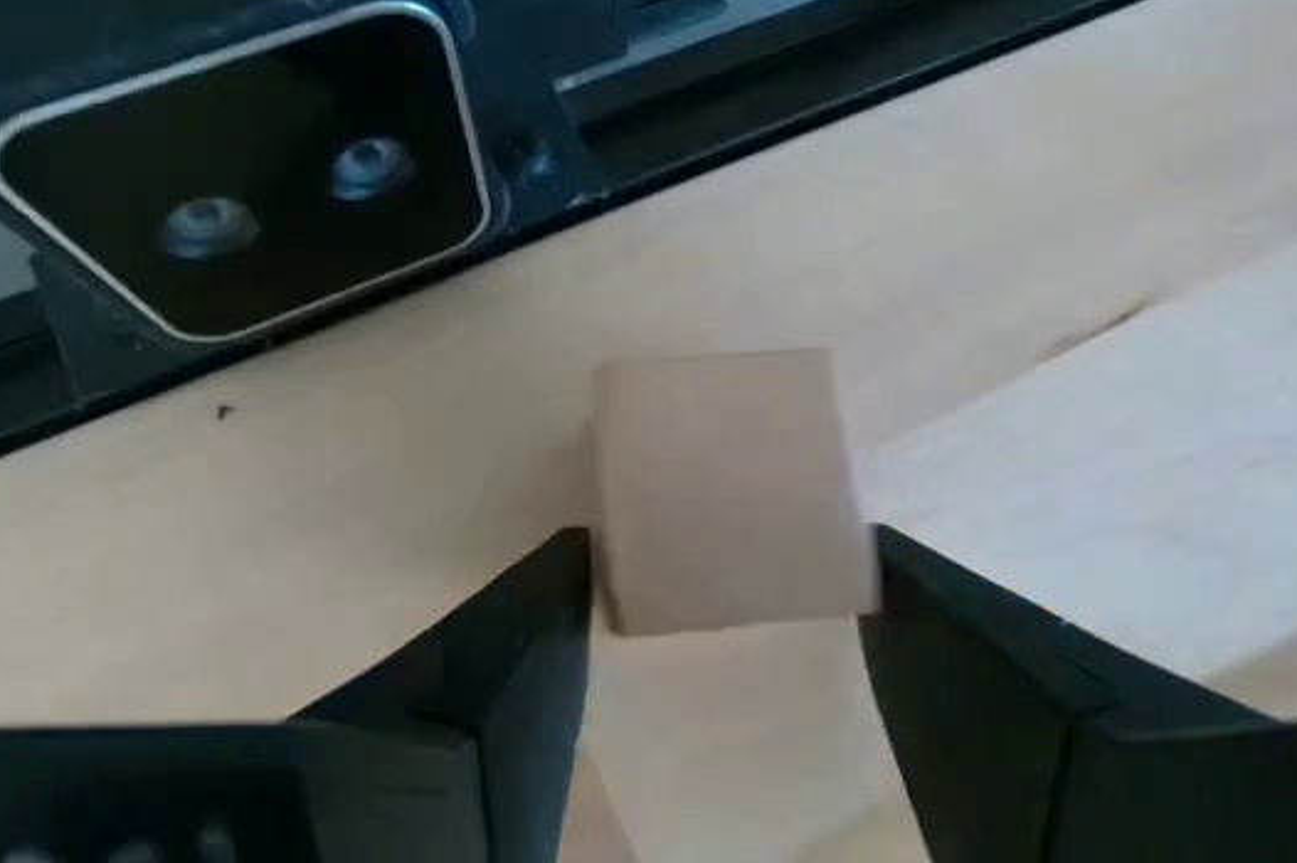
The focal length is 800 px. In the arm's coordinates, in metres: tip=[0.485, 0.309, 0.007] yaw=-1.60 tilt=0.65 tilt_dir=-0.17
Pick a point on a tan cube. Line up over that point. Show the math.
Tan cube: pixel (731, 491)
Where the gripper would land: (734, 555)
Error right in the picture ≈ -0.005 m
Error up in the picture ≈ 0.005 m
Picture right, in the arm's axes = (cos(yaw), sin(yaw)) = (cos(-1.60), sin(-1.60)) = (-0.029, -1.000)
Picture up, in the arm's axes = (-sin(yaw), cos(yaw)) = (1.000, -0.029)
Move = error right × picture right + error up × picture up = -0.005 × (-0.029, -1.000) + 0.005 × (1.000, -0.029) = (0.005, 0.005) m
Goal = tip + move = (0.485, 0.309) + (0.005, 0.005) = (0.490, 0.314) m
Length of the move = √(0.005² + 0.005²) = 0.007 m
Lined up to begin with (within 0.02 m)? 0.007 < 0.02, so yes
